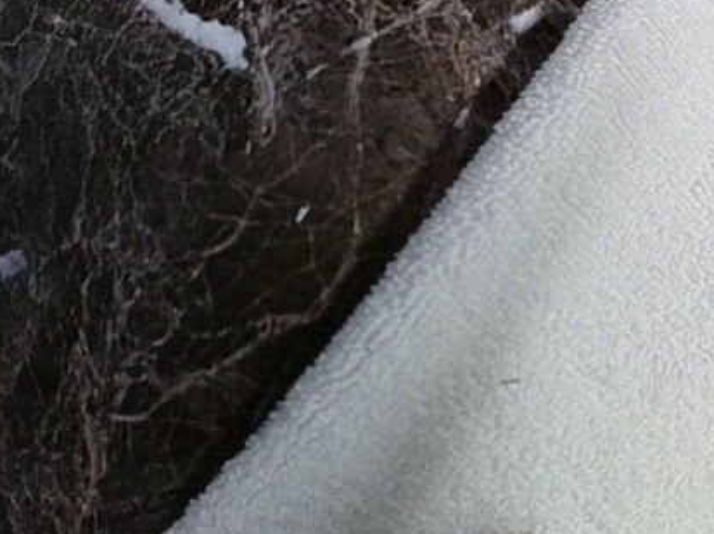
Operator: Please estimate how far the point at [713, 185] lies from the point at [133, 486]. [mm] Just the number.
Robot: 119
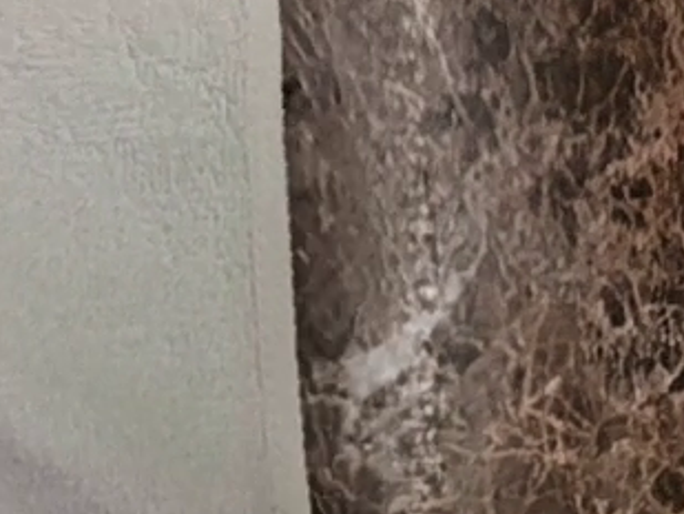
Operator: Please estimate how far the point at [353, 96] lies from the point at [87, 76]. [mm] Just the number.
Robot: 43
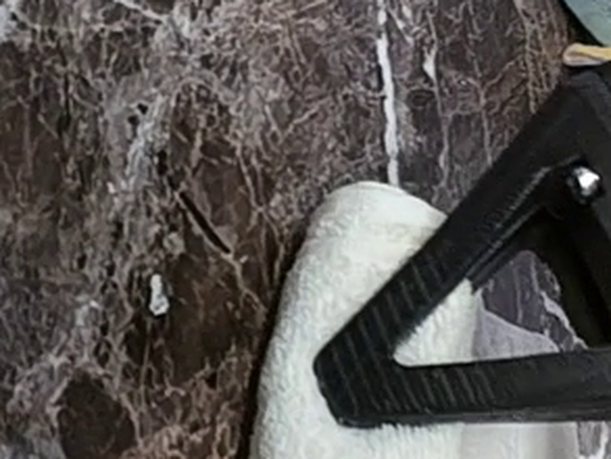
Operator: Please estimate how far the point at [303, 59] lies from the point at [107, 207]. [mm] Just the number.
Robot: 74
